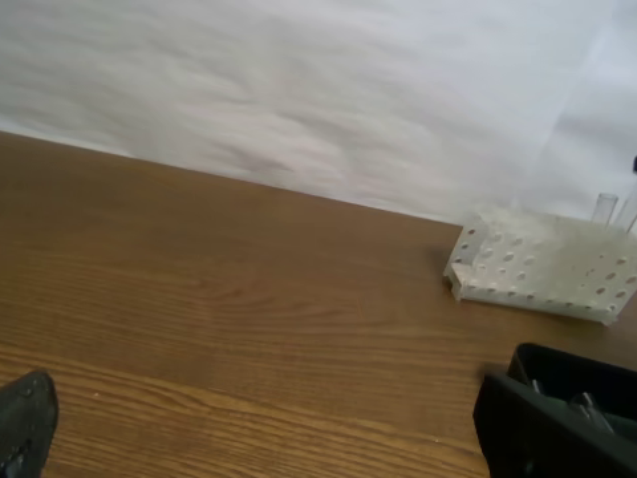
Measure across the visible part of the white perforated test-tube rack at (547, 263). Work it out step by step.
True size ≈ 10.3 cm
Edge pixels: (545, 311), (561, 217)
Apparent size = √((561 − 545)² + (311 − 217)²) = 95 px
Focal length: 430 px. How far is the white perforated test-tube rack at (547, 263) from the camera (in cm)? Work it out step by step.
Depth = focal length × true size ÷ apparent size = 430 × 10.3 ÷ 95 = 46.6 cm
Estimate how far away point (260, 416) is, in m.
0.295
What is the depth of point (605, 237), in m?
0.438
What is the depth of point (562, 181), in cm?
58.2
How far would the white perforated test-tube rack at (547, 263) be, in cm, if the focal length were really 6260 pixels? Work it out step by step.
Depth = focal length × true size ÷ apparent size = 6260 × 10.3 ÷ 95 = 678.7 cm
